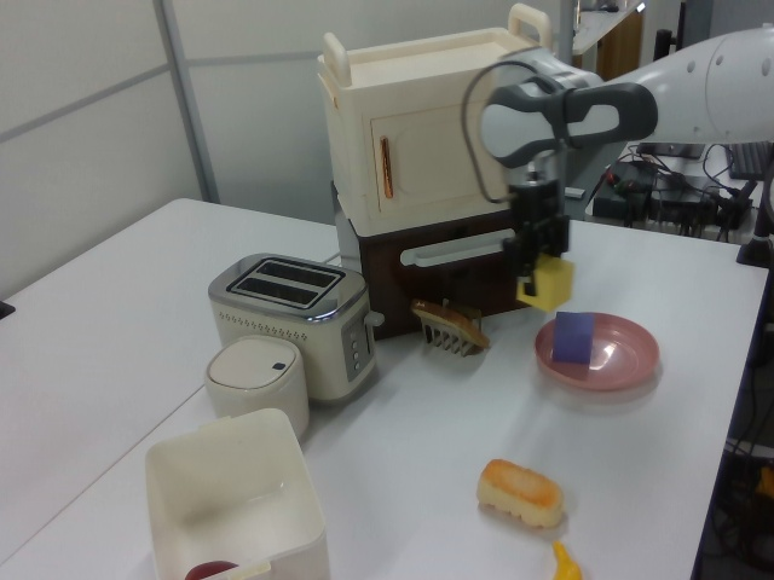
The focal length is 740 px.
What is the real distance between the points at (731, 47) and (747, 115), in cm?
7.0
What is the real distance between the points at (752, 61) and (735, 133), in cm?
7.3
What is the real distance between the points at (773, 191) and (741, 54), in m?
0.14
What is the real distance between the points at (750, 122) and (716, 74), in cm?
5.7
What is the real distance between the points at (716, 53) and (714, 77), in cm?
2.7
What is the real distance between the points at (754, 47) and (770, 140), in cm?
9.3
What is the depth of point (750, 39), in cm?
69.8
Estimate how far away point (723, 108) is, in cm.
71.2
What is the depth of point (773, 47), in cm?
67.1
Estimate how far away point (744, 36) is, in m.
0.71
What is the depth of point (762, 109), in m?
0.68
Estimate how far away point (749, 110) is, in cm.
69.3
